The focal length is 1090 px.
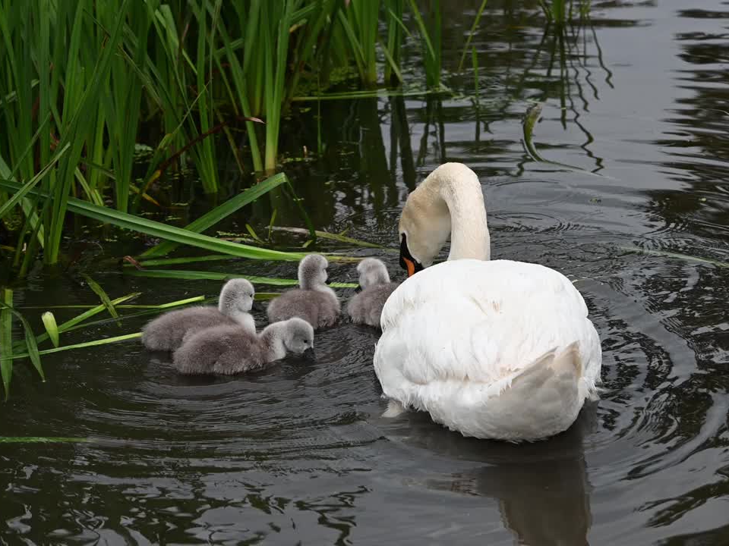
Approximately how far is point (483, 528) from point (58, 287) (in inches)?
133

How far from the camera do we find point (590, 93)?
9762mm

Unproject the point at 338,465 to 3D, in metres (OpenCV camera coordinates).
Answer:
(-0.10, 0.76, 4.25)

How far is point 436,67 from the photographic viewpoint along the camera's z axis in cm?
928

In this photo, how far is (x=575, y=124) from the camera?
353 inches

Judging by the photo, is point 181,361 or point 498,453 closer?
point 498,453

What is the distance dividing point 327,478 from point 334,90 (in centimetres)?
668

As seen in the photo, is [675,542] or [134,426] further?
[134,426]

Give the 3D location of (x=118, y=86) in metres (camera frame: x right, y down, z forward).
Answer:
(-1.44, -1.10, 6.36)

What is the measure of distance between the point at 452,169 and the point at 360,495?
2.51 meters

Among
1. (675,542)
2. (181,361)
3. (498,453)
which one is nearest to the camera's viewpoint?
(675,542)

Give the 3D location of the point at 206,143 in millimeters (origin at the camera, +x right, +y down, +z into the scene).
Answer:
(-1082, -889, 7459)

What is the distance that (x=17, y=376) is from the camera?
5.13 meters

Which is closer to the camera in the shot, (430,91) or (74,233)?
(74,233)

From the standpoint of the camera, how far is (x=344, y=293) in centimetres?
639

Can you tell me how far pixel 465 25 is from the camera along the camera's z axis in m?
12.6

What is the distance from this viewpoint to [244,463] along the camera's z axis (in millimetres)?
4273

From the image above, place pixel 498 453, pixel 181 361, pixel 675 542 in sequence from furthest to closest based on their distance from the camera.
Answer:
pixel 181 361
pixel 498 453
pixel 675 542

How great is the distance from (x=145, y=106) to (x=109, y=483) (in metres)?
5.40

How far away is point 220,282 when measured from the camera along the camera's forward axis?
6328 millimetres

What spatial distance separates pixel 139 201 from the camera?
696 centimetres

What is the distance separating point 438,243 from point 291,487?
2.61 metres

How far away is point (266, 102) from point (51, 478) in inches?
161
